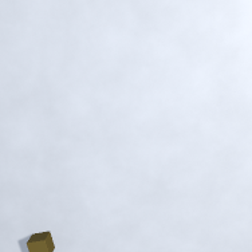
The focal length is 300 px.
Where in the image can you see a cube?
(41, 245)

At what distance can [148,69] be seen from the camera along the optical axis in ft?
1.311

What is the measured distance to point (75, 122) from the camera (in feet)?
1.345

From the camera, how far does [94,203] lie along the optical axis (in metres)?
0.426

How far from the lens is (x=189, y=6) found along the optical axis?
0.389 metres

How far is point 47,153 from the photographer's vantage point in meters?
0.417

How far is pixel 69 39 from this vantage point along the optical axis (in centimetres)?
39.6

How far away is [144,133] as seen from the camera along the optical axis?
0.411 metres
